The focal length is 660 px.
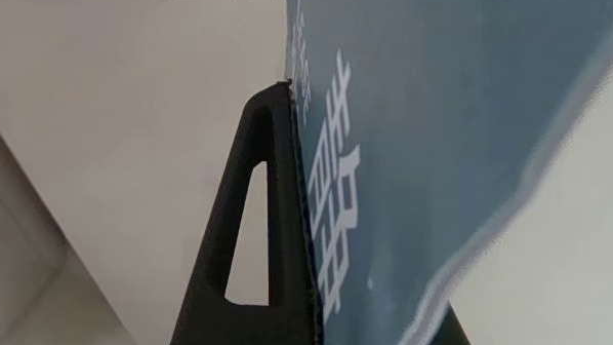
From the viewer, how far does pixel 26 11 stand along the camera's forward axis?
30.6cm

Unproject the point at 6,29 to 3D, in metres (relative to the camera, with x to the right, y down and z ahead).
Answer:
(-0.156, -0.074, 0.323)

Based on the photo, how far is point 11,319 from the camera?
39.61 inches

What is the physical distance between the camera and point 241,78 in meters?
0.288

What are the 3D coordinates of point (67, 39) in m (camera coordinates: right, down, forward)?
(-0.119, -0.066, 0.313)

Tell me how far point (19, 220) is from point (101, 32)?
74.8 cm

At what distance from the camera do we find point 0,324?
984 mm

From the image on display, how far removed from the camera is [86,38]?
306 millimetres

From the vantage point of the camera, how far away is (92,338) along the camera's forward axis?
3.316 ft

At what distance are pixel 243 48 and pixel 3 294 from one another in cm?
85.7

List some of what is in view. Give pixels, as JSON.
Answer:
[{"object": "sign", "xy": [476, 28]}]

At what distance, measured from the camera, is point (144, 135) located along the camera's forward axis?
1.177 ft

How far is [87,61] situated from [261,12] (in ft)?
0.378

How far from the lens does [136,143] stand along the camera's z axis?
0.368m
